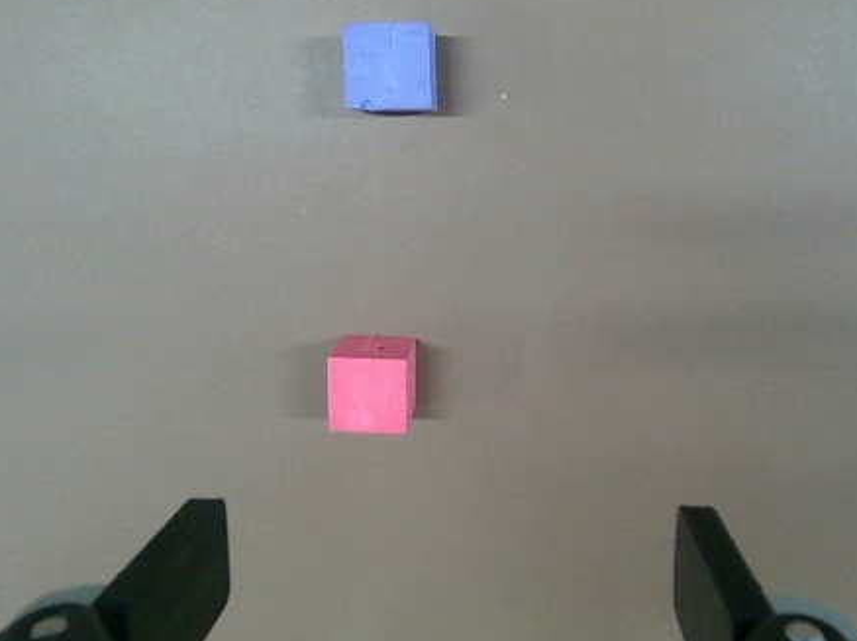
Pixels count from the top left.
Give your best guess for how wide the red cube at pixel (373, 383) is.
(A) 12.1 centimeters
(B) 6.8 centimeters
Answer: B
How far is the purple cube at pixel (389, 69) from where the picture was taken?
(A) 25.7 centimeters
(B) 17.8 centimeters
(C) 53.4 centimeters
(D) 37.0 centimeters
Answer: C
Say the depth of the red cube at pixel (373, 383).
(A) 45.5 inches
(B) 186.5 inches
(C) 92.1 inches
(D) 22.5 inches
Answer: D
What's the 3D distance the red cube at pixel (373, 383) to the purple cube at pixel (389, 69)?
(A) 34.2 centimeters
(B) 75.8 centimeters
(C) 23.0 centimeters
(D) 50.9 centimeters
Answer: C
